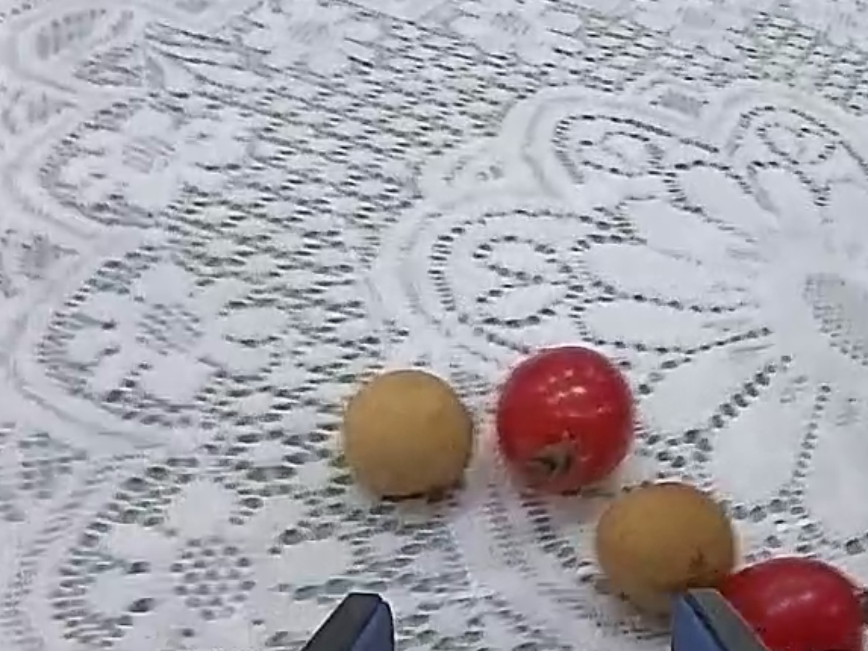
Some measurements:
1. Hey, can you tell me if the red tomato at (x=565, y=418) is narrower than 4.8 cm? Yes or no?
Yes.
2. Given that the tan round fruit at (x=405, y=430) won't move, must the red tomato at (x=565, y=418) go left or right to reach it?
left
